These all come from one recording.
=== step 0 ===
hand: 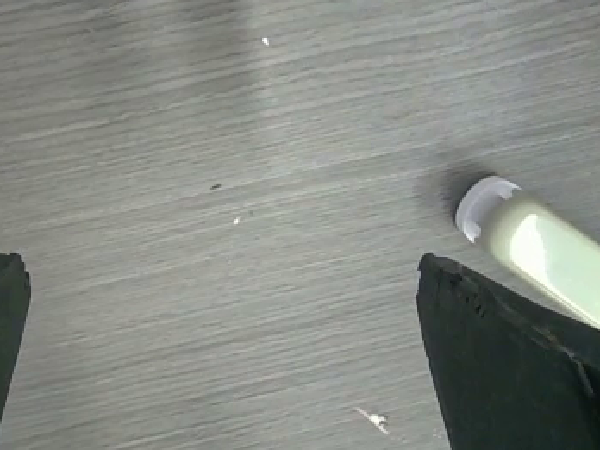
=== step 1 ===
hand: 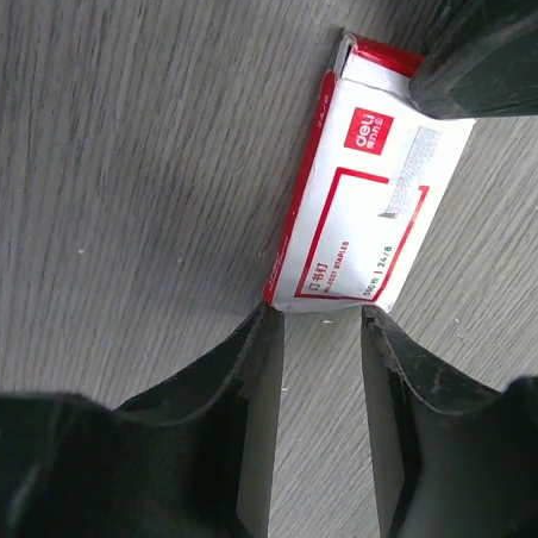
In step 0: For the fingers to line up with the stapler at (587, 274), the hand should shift 13.7cm right.
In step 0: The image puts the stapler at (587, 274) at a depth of 25.4cm.
